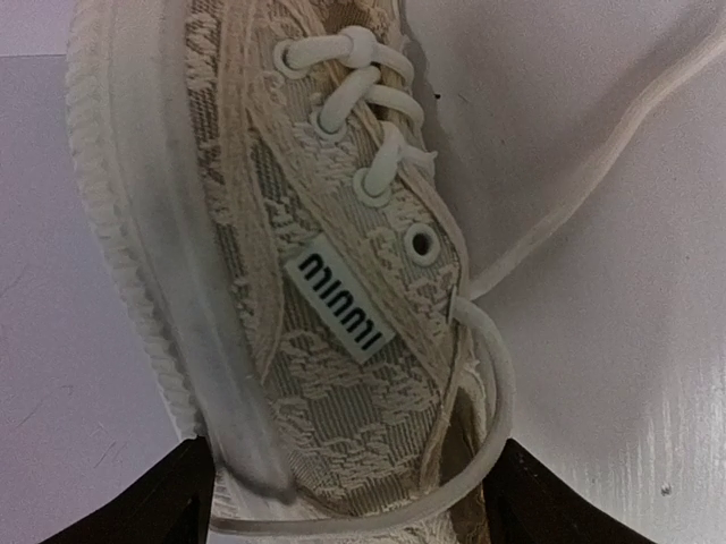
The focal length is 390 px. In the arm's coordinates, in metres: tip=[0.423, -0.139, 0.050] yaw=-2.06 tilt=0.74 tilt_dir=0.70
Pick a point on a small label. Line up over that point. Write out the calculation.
Small label: at (342, 300)
Where the gripper would land: (354, 460)
Offset right in the image ≈ 0.002 m
Offset up in the image ≈ 0.047 m
Image right, in the arm's axes = (cos(yaw), sin(yaw)) = (cos(-2.06), sin(-2.06)) = (-0.470, -0.883)
Image up, in the arm's axes = (-sin(yaw), cos(yaw)) = (0.883, -0.470)
Move = offset right × image right + offset up × image up = 0.002 × (-0.470, -0.883) + 0.047 × (0.883, -0.470) = (0.041, -0.024) m
New position = tip + move = (0.423, -0.139) + (0.041, -0.024) = (0.464, -0.163) m
Distance to move = √(0.041² + (-0.024)²) = 0.048 m
Lined up before the move (within 0.02 m)? 0.048 ≥ 0.02, so no
